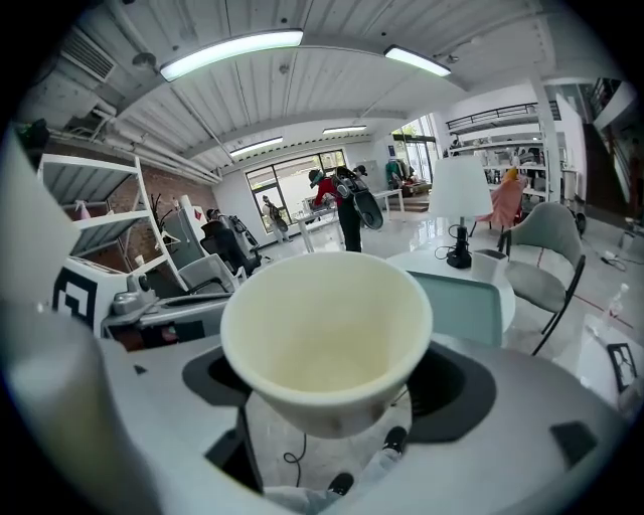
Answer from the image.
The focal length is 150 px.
Question: Distance from camera: which is greater, the point at (227, 142) or the point at (343, 210)?
1: the point at (227, 142) 2: the point at (343, 210)
Answer: 1

Question: What's the straight distance from the point at (366, 232) over to the point at (213, 148)?
1: 372 cm 2: 745 cm
Answer: 1

Question: In terms of distance from the camera, does the point at (366, 232) exceed the point at (226, 174)?
1: No 2: Yes
Answer: 1

Question: Given 80 cm, is the point at (362, 202) nearer the camera than that?
1: No 2: Yes
Answer: 1

Question: The point at (253, 166) is how far from the camera?
1: 210 cm 2: 400 cm
Answer: 2

